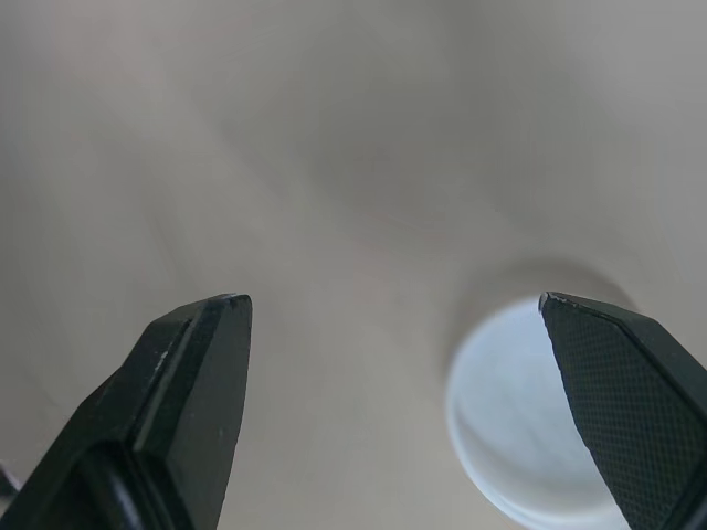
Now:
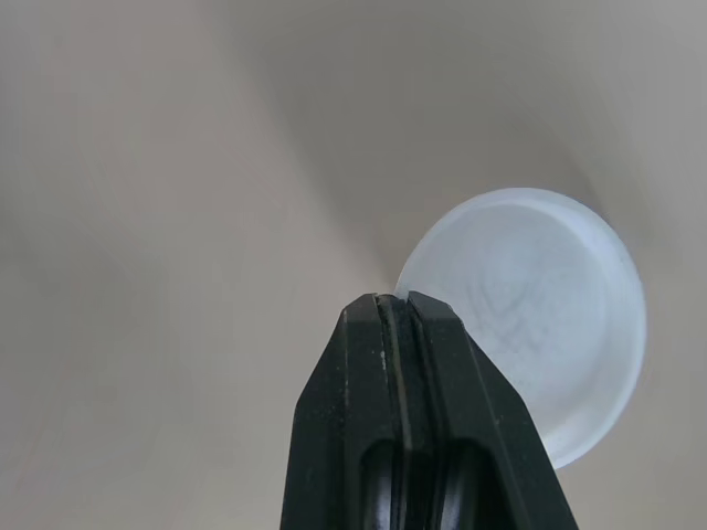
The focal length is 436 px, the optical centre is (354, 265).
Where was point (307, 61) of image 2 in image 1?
[366, 123]
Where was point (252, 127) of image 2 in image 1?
[329, 178]
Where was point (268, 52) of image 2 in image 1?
[336, 121]
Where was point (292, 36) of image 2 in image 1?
[353, 107]
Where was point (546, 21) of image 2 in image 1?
[555, 61]
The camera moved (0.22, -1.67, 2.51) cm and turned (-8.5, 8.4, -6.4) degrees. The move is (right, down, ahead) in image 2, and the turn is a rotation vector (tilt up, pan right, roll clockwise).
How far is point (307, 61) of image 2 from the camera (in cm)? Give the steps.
In image 1: (366, 123)
Lens distortion: small
Without the rotation = (366, 123) rotated by (8.5, -8.4, 6.4) degrees = (321, 45)
Shift in y = 45 - 61 = -16 px
Pixels from centre = 45 - 265 = -220 px
Depth = (focal length · move down - pixels from centre · move ahead) / shift = (436 · (-1.67) - (-220) · 2.51) / (-16) = (-728.12 - (-552.2)) / (-16) = -175.92 / (-16) = 11.0 cm
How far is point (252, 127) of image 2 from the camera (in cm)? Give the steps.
In image 1: (329, 178)
Lens distortion: small
Without the rotation = (329, 178) rotated by (8.5, -8.4, 6.4) degrees = (276, 100)
Shift in y = 100 - 127 = -27 px
Pixels from centre = 100 - 265 = -165 px
Depth = (focal length · move down - pixels from centre · move ahead) / shift = (436 · (-1.67) - (-165) · 2.51) / (-27) = (-728.12 - (-414.15)) / (-27) = -313.97 / (-27) = 11.6 cm
